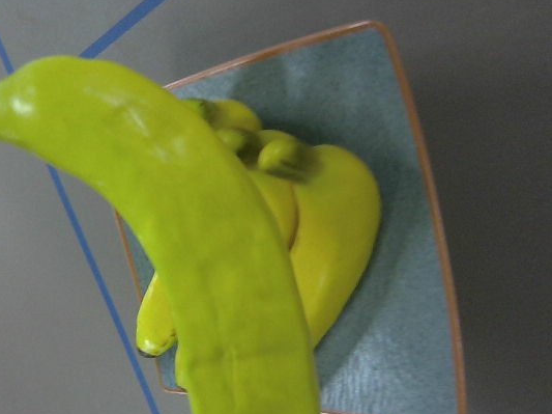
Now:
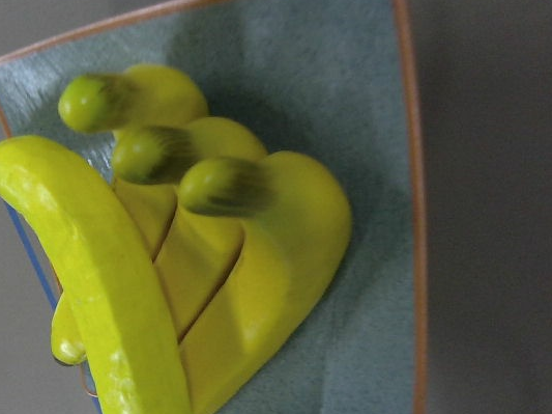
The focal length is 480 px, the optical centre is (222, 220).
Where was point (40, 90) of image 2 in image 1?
hidden
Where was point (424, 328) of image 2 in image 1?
[447, 275]
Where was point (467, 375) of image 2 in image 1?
[498, 340]
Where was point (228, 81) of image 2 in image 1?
[275, 114]
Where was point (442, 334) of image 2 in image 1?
[470, 306]
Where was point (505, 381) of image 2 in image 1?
[531, 340]
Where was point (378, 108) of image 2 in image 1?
[388, 112]
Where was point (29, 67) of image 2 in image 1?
hidden
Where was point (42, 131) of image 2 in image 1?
hidden
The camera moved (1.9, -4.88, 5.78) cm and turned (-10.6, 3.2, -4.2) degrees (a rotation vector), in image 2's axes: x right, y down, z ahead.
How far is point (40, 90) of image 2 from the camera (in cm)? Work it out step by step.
Same point in image 1: hidden, so can't triangulate
Depth ≈ 23.8 cm
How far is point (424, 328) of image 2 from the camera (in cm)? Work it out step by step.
Same point in image 1: (447, 275)
Lens distortion: small
Without the rotation = (447, 275) rotated by (10.6, -3.2, 4.2) degrees = (412, 201)
Disparity in y = 201 - 328 = -127 px
Pixels from centre = 201 - 220 = -19 px
Depth = (focal length * move down - pixels from centre * move ahead) / disparity = (480 * (-4.88) - (-19) * 5.78) / (-127) = (-2342.4 - (-109.82)) / (-127) = -2232.58 / (-127) = 17.6 cm
